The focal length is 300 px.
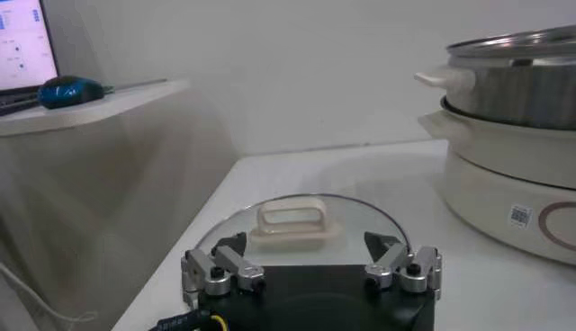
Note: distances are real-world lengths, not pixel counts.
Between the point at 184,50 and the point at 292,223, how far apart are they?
51.7cm

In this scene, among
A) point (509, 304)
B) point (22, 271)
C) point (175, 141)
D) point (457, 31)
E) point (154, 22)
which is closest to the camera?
point (509, 304)

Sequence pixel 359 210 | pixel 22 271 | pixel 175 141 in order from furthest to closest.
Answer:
pixel 22 271 → pixel 175 141 → pixel 359 210

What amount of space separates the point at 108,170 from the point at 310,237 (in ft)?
2.278

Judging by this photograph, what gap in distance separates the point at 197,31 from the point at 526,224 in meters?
0.679

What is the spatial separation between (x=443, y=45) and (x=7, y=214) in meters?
1.286

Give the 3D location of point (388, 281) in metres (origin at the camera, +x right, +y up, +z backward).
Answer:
(0.051, -0.059, -0.153)

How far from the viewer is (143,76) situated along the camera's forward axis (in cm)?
70.6

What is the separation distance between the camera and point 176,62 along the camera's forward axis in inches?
27.02

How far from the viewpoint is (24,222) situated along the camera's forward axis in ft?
2.962

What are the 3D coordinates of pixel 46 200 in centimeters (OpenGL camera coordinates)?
(-72.1, -9.4, -86.2)

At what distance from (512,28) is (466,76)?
0.420m

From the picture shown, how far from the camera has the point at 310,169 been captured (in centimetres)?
62.5

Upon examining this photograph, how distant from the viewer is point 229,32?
0.652m

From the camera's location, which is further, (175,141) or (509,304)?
(175,141)

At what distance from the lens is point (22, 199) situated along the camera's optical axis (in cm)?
86.8

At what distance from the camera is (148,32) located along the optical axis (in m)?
0.667

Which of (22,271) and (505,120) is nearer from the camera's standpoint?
(505,120)

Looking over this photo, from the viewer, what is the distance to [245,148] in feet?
2.466

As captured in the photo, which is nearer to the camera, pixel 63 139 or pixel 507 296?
pixel 507 296

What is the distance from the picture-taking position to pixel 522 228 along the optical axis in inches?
12.11

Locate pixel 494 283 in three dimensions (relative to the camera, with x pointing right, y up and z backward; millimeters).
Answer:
(206, -117, -296)

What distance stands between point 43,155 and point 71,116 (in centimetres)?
63.9
